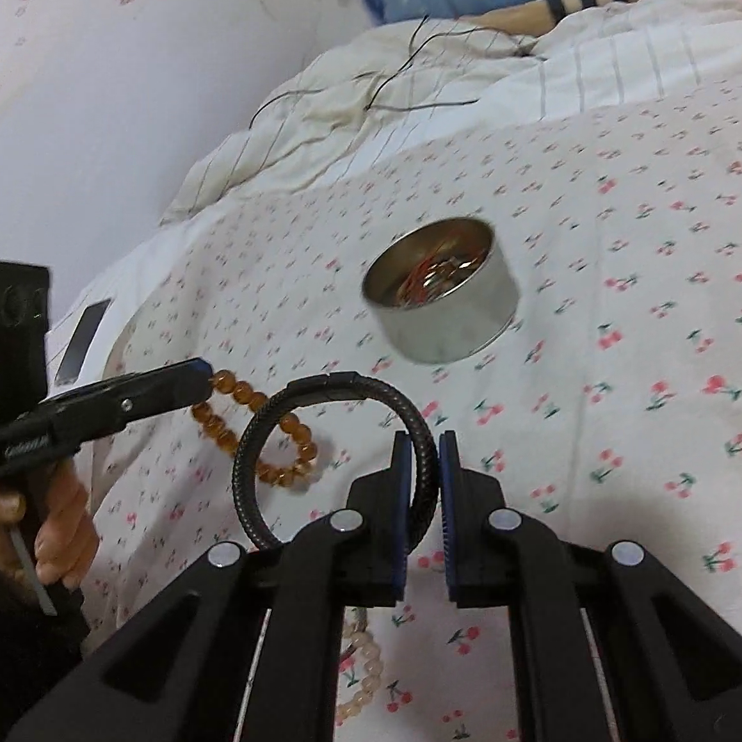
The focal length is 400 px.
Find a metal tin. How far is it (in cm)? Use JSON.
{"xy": [439, 305], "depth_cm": 22.3}
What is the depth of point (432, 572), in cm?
16.2
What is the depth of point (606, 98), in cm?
38.8
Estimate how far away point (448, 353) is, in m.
0.25
